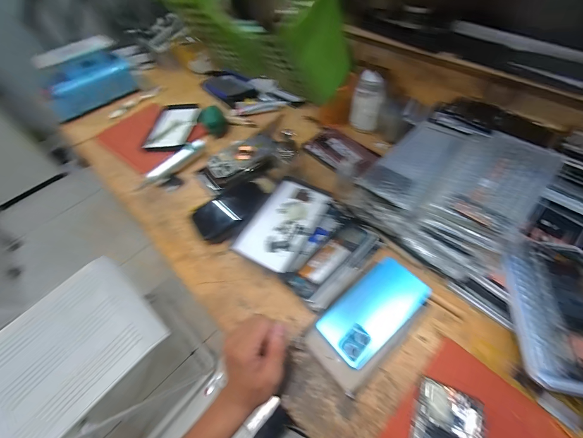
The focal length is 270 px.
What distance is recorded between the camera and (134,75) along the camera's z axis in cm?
77.8

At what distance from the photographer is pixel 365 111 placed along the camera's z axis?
1.922ft

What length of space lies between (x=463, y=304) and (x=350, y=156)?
0.33m

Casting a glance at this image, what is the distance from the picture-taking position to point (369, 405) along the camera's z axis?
333 millimetres

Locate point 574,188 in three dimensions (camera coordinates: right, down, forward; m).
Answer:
(0.410, -0.044, 0.385)

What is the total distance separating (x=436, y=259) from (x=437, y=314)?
8.5 centimetres

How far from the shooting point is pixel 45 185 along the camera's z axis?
1.42 meters

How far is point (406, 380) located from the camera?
0.34 metres

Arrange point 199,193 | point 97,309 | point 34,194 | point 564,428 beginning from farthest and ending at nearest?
point 34,194
point 97,309
point 199,193
point 564,428

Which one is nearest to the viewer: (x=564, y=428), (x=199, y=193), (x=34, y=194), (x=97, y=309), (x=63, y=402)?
(x=564, y=428)

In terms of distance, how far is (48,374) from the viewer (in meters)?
0.62

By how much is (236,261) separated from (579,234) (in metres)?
0.53

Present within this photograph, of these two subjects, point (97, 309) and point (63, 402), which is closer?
point (63, 402)

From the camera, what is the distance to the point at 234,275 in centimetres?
45.3

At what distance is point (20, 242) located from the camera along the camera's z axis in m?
1.20

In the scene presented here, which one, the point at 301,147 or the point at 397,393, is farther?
the point at 301,147

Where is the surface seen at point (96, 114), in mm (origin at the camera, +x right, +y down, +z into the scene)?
(-516, -277, 706)

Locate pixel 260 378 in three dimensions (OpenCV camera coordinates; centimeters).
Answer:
(-3.7, 18.7, 31.3)

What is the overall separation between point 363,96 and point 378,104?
3.6 centimetres

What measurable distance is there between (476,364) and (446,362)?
0.04 m

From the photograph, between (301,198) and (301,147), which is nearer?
(301,198)

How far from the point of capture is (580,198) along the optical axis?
1.259ft

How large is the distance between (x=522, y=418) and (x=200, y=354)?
97.1cm
